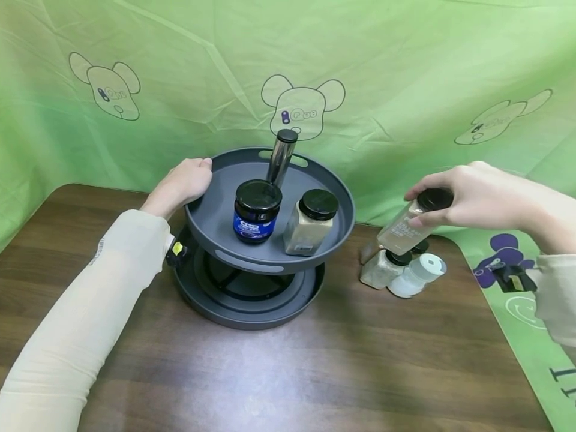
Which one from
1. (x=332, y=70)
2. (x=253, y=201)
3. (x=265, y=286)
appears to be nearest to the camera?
(x=253, y=201)

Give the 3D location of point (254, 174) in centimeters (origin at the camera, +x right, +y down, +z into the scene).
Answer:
(-5.9, -8.1, 47.6)

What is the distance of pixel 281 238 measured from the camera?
40.3 centimetres

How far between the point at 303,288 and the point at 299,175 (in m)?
0.251

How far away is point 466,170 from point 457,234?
0.501 metres

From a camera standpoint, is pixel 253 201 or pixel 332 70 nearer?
pixel 253 201

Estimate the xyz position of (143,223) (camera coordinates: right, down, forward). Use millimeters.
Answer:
(-150, 9, 273)

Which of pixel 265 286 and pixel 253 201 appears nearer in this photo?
pixel 253 201

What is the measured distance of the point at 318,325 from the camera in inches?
20.89

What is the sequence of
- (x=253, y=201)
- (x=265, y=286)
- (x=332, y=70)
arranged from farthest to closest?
(x=265, y=286)
(x=332, y=70)
(x=253, y=201)

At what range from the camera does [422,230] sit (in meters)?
0.376

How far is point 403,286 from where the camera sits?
1.945ft

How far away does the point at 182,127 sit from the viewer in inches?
18.52

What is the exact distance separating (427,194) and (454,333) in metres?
0.380

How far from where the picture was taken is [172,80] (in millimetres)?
398

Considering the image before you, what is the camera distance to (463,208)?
308 millimetres

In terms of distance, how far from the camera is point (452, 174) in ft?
1.048

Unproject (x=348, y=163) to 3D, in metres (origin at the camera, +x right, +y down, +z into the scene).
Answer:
(0.104, -0.105, 0.514)

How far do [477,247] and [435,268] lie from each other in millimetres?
254

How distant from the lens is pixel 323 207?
316 millimetres

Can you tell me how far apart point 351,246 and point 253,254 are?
1.180 feet

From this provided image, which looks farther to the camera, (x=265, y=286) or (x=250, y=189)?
(x=265, y=286)

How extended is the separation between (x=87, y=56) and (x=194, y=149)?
22.2 centimetres
